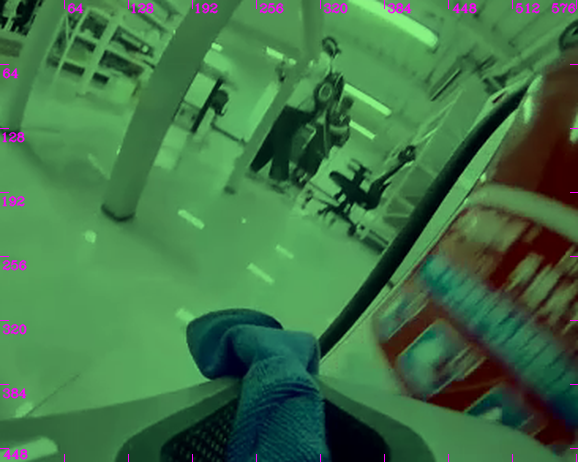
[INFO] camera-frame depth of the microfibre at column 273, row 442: 6.0 cm
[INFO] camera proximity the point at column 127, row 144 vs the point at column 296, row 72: The point at column 127, row 144
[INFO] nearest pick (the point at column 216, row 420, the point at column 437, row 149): The point at column 216, row 420
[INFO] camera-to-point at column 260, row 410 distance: 6.8 cm
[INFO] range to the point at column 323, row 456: 5.6 cm
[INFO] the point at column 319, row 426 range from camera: 6.5 cm
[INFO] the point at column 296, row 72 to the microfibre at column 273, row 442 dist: 117.8 cm
